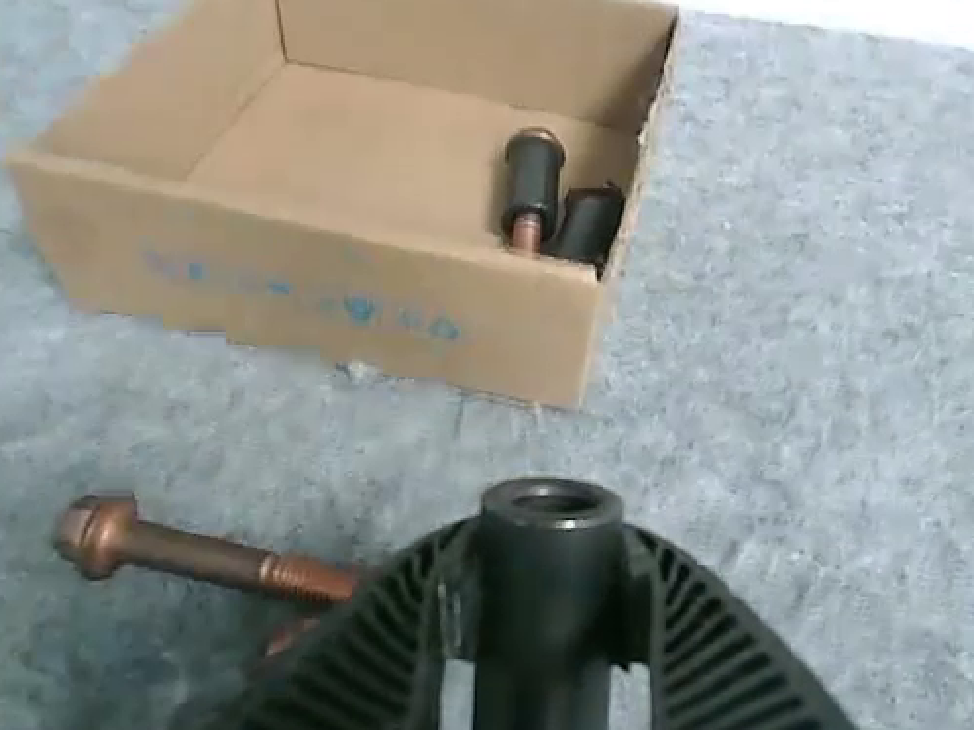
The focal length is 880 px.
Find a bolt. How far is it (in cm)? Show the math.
Location: (103, 532)
Endpoints: (56, 531), (316, 560)
Span in pixels = √((316 − 56)² + (560 − 531)²) = 262 px
Actual span ≈ 5.6 cm
Depth = focal length × actual span / span in pixels = 880 × 5.6 / 262 = 18.8 cm
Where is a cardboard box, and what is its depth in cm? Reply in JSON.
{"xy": [281, 175], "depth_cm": 30.1}
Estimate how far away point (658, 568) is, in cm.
11.1
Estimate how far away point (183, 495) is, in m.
0.22
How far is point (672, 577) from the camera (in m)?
0.11
